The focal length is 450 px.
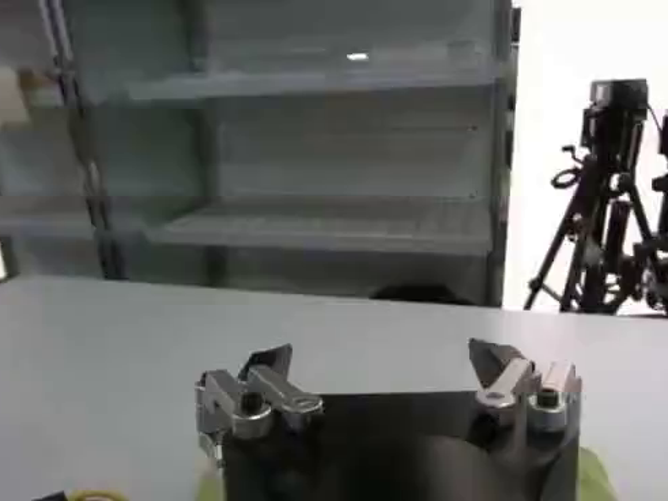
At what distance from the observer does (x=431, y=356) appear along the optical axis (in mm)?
447

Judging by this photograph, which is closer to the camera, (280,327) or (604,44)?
(280,327)

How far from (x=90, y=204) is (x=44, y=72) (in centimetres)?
46.6

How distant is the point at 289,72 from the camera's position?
1.047 m

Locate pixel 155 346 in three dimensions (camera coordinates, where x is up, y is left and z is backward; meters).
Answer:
(-0.105, 0.194, -0.510)

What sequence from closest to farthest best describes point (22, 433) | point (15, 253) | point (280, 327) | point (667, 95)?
point (22, 433) → point (280, 327) → point (667, 95) → point (15, 253)

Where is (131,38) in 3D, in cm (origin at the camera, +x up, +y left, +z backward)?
(53.8, 51.3, -119.9)

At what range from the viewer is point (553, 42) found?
47.73 inches

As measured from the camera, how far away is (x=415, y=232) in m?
1.074

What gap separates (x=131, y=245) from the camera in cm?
123.6

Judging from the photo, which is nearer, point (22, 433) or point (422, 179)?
point (22, 433)

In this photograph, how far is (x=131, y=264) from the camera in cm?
124.0

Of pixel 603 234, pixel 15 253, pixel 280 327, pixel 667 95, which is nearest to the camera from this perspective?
pixel 280 327

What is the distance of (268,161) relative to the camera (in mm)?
1473

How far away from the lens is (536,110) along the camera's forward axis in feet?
4.023

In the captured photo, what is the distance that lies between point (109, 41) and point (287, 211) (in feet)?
1.948

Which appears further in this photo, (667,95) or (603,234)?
(667,95)

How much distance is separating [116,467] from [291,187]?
1190mm

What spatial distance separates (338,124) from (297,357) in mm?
1025

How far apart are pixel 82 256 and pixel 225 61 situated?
92.9 centimetres

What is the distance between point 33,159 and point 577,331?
1.925 meters

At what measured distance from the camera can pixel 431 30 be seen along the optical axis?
123.5 centimetres

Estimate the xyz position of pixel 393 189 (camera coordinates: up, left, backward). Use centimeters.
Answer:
(18.5, -18.5, -137.5)
